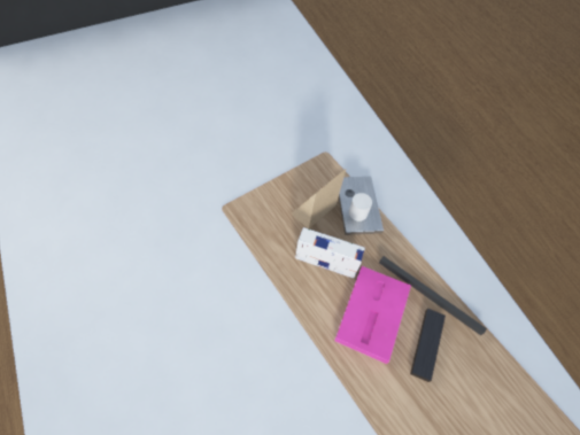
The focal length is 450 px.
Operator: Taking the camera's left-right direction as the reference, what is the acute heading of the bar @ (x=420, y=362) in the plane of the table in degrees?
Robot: 68
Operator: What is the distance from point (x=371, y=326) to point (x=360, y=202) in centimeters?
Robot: 17.9
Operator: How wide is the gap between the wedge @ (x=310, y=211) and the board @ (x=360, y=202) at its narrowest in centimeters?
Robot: 0.6
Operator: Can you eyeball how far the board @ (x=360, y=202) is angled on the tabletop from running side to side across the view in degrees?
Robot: 85
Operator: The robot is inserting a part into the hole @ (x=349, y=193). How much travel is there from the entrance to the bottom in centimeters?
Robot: 0.9
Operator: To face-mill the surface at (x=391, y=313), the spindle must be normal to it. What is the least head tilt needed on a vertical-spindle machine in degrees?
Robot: 0
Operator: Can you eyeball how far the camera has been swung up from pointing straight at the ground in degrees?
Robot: 30
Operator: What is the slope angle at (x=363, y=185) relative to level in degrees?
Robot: 0
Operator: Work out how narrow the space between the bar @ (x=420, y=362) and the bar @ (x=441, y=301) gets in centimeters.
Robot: 1.1
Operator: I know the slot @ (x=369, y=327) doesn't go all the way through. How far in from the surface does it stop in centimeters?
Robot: 0.4
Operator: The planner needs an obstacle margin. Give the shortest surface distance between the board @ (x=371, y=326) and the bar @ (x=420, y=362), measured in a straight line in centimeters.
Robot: 3.0
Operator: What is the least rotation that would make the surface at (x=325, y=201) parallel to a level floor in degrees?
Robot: 90
